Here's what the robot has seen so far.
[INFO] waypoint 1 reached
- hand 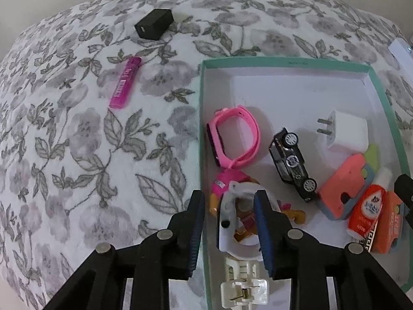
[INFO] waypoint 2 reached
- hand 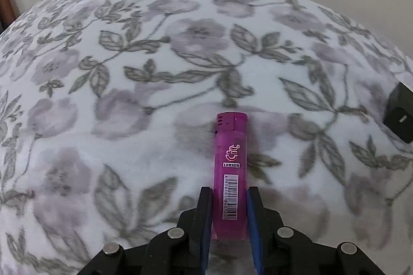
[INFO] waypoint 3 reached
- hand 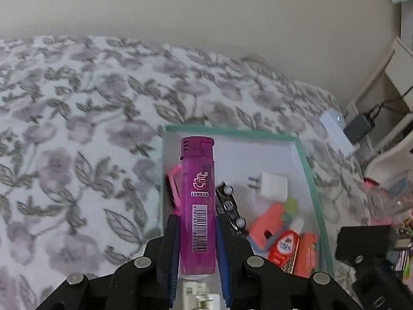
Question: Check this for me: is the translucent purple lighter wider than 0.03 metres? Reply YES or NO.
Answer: NO

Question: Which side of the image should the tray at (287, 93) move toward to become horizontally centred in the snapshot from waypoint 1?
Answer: left

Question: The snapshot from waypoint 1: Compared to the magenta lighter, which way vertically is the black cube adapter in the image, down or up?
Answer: up

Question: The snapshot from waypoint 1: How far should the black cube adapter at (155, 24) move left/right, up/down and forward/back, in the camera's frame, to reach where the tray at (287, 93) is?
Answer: right: 0.184 metres; down: 0.120 metres; back: 0.021 metres

